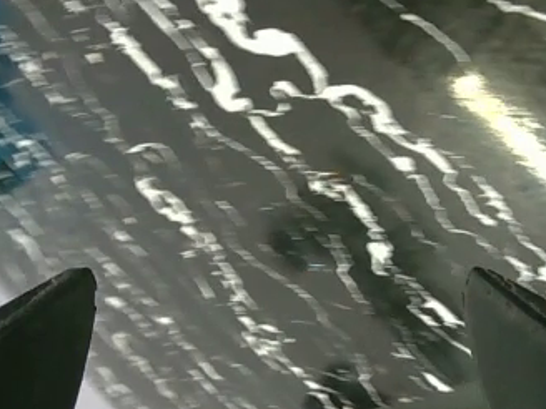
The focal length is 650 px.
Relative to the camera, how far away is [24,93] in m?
0.448

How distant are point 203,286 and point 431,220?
0.218 metres

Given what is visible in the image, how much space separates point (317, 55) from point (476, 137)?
0.069 metres

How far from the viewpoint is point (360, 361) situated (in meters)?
0.369

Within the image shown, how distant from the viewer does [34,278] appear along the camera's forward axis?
2.378ft

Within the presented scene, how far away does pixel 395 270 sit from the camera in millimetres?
298

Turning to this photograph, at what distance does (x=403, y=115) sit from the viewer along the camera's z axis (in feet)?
0.784

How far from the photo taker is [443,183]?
0.809 ft

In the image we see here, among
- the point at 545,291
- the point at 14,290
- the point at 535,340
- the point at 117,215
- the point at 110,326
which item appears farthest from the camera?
the point at 14,290

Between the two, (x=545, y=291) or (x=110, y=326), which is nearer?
(x=545, y=291)

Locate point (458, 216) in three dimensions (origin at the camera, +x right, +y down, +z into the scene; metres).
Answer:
(0.072, 0.005, 0.252)

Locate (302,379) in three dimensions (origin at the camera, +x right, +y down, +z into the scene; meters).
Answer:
(0.019, 0.116, 0.433)

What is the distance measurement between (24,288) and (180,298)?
1.239ft

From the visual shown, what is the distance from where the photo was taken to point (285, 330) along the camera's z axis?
1.324 feet

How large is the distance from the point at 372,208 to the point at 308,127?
0.045 metres

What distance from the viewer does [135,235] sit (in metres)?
0.468

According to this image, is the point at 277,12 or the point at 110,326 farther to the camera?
the point at 110,326

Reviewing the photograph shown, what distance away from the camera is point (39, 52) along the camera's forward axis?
1.299ft

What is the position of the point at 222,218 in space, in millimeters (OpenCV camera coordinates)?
(-29, 8, 371)

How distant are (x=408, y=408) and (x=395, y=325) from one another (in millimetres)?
71

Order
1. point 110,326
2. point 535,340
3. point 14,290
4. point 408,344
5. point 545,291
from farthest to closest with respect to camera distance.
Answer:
point 14,290 > point 110,326 > point 408,344 > point 545,291 > point 535,340

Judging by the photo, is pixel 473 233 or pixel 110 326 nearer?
pixel 473 233

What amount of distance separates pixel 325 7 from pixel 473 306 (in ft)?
0.430
